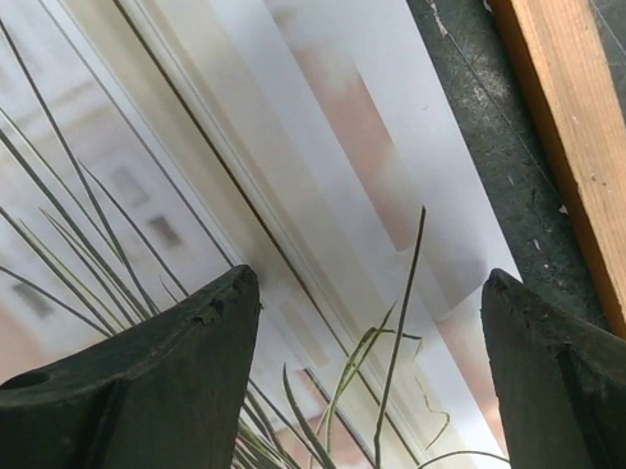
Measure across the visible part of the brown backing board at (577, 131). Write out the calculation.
Physical size ≈ 2.1 cm
Edges: (544, 144), (622, 114)
Size in pixels = √((622 − 544)² + (144 − 114)²) = 84 px
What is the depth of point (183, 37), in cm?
12.1
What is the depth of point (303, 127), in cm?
13.3
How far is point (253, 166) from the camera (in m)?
0.136
